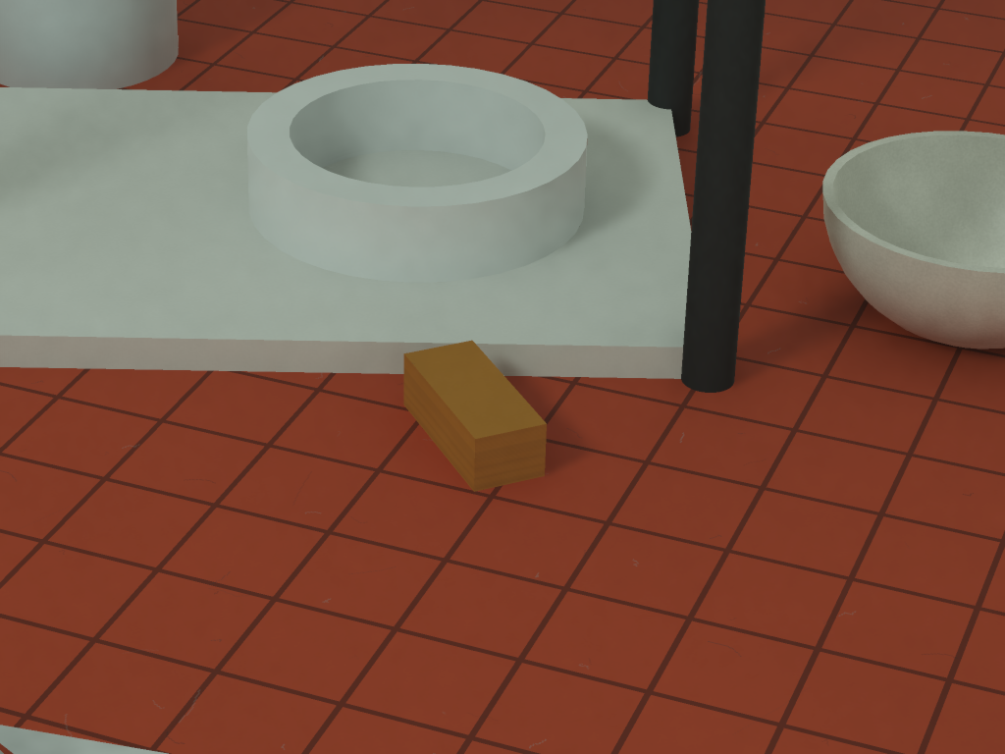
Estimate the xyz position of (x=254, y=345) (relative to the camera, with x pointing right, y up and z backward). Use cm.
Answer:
(-6.8, 0.9, -70.4)

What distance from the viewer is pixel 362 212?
28.58 inches

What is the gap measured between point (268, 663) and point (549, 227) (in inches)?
7.87

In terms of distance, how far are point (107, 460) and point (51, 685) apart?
9.6 centimetres

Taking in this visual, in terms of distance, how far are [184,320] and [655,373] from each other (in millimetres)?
131

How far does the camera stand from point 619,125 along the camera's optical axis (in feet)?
2.73

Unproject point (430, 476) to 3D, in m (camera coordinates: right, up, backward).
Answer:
(-0.019, -0.026, -0.664)

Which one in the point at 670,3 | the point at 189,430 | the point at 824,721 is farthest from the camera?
the point at 670,3

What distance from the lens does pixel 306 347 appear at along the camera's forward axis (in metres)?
0.70

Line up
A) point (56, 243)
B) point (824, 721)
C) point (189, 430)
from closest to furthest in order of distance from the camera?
point (824, 721) < point (189, 430) < point (56, 243)

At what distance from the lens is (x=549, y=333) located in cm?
71.1

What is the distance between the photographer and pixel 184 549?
0.63 m

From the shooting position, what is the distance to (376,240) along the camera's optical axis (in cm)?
72.9

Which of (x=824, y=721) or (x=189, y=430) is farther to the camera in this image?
(x=189, y=430)

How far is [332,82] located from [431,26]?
5.42 inches

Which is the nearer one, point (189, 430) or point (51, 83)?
point (189, 430)

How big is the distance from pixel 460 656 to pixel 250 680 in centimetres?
4.9

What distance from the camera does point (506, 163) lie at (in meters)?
0.80

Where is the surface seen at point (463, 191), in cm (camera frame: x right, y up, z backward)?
(-1.1, 5.2, -73.1)

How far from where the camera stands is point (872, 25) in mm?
937

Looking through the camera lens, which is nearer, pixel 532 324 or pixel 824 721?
pixel 824 721

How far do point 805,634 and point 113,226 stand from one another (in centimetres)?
26.2

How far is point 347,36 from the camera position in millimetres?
915
